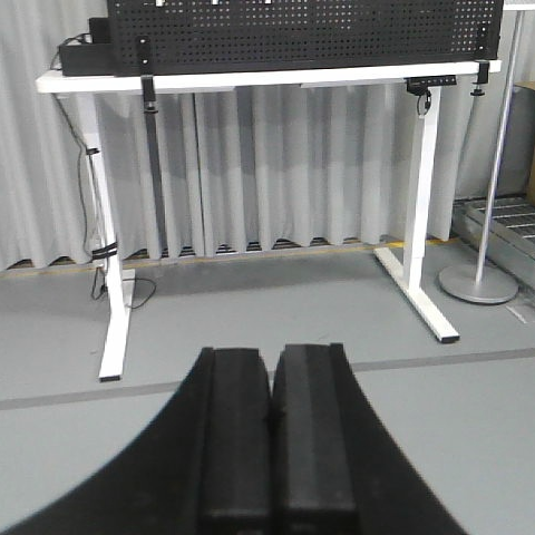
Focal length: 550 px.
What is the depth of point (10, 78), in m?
1.934
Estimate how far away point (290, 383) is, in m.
0.105
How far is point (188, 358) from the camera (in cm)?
165.7
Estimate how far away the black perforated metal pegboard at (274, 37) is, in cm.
137.7
